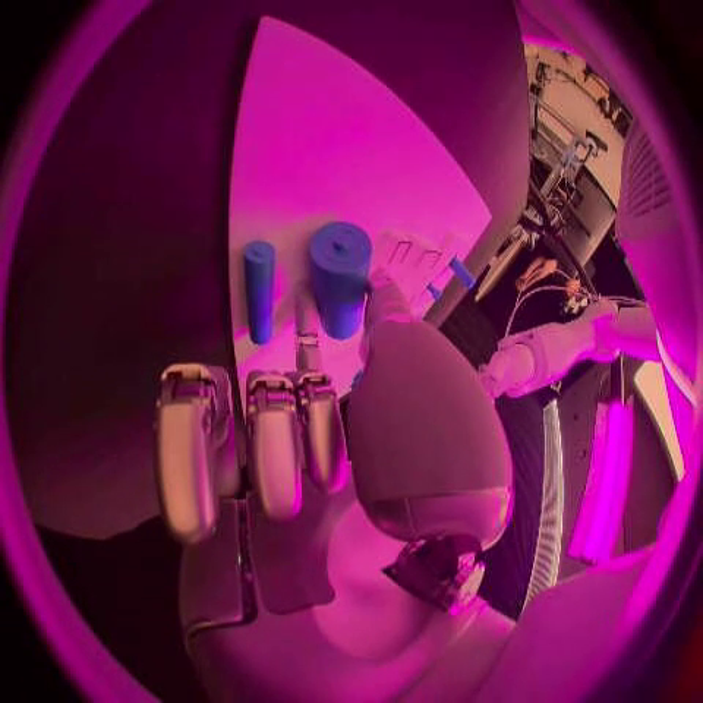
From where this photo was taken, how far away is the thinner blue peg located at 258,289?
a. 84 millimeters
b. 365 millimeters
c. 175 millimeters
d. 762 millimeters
a

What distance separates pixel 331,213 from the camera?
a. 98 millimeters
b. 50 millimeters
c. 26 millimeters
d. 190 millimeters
a

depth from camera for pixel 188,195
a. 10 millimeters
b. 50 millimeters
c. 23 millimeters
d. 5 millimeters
b

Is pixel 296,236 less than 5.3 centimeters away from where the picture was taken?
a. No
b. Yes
a

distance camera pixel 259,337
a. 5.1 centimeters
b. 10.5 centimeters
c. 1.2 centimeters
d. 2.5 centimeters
b

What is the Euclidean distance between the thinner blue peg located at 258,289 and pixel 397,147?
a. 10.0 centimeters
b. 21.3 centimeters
a

